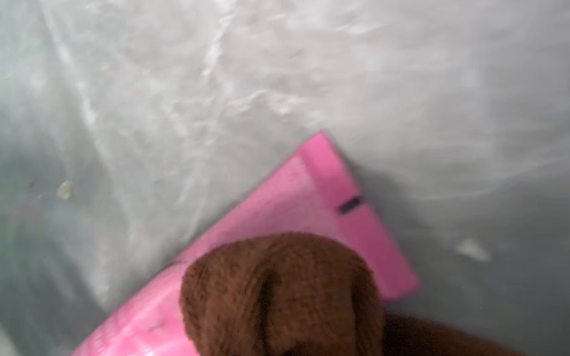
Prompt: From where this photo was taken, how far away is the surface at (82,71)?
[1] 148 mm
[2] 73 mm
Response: [1] 148 mm

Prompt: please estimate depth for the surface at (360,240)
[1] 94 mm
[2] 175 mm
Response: [1] 94 mm

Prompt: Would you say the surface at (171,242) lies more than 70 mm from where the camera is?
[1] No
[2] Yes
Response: [2] Yes

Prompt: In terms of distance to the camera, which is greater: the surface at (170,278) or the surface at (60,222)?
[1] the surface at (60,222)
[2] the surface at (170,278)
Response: [1] the surface at (60,222)

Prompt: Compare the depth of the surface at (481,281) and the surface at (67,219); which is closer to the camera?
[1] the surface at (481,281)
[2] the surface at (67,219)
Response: [1] the surface at (481,281)

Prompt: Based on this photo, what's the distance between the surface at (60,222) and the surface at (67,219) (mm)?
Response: 7 mm

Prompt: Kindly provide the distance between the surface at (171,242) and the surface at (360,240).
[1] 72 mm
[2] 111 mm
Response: [1] 72 mm

